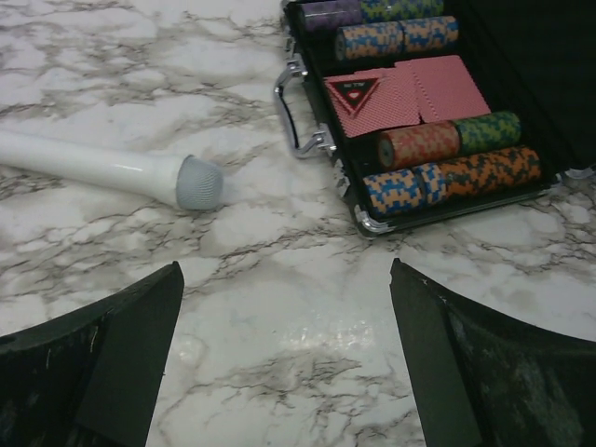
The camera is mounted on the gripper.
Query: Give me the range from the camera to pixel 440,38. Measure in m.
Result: 0.413 m
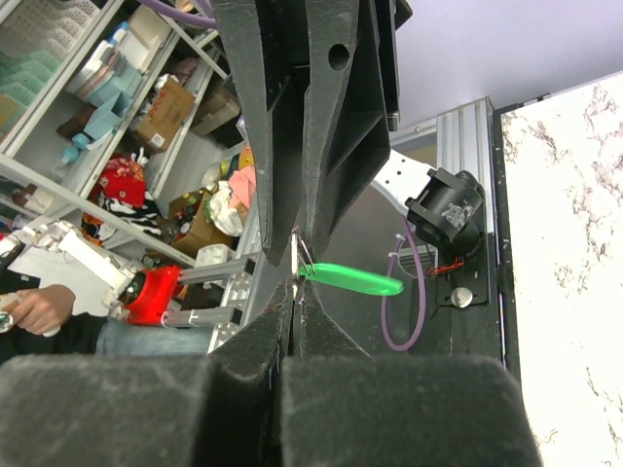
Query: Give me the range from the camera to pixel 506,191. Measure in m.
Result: 0.576 m
